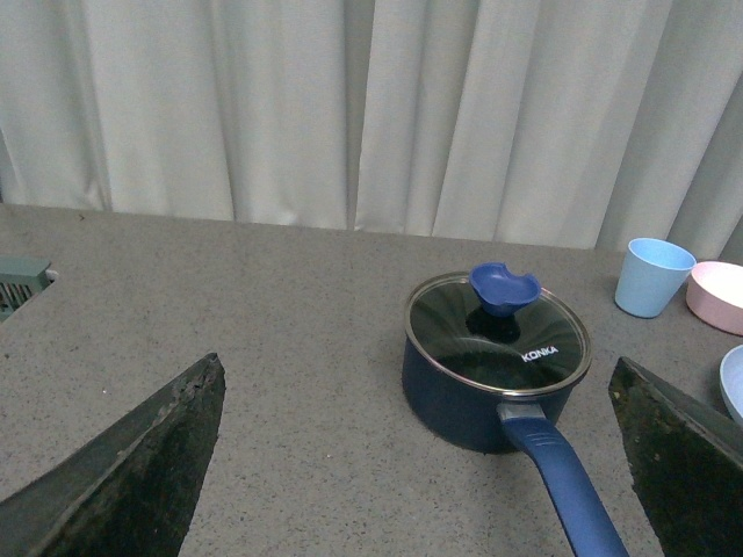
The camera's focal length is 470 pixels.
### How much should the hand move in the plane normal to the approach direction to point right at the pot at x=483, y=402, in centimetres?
You'd move 8 centimetres right and 20 centimetres down.

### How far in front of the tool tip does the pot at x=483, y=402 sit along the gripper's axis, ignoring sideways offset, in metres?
0.19 metres or so.

